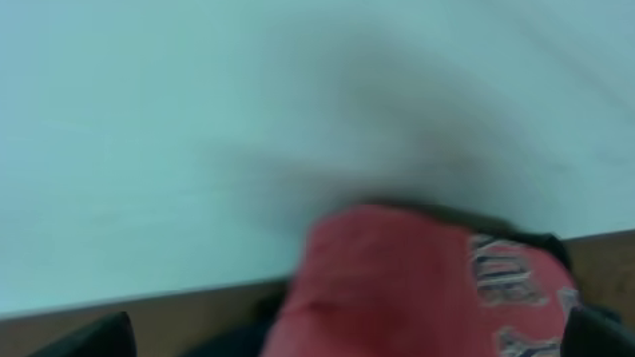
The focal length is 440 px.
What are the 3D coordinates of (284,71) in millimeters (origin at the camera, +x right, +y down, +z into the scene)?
(-16, -54, 221)

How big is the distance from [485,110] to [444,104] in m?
0.029

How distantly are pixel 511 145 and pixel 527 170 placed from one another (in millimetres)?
40

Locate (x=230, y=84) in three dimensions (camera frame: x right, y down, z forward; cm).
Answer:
(-4.4, -4.8, 22.5)

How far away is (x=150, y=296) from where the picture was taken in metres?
0.413

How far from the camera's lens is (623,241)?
0.426 m

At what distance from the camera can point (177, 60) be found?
8.28 inches

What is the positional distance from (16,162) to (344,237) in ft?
0.652

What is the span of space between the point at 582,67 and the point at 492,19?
2.96 inches

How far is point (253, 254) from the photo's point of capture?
0.369 meters

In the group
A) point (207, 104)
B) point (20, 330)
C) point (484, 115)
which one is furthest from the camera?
point (20, 330)

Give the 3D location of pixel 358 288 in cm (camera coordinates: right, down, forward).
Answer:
(2.7, 7.0, 27.6)

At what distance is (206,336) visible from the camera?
0.391 metres

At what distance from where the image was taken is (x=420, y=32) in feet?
0.693

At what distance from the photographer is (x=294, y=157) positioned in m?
0.276

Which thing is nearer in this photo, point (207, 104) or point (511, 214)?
point (207, 104)

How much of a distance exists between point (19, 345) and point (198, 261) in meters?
0.186

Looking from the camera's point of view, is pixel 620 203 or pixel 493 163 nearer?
pixel 493 163

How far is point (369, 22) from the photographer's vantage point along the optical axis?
20.4 centimetres

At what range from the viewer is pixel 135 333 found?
0.399m

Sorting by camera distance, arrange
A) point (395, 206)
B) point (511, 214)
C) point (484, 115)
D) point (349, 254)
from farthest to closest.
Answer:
point (511, 214), point (395, 206), point (349, 254), point (484, 115)

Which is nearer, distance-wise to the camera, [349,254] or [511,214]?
[349,254]

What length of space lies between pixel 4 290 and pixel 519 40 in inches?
16.72
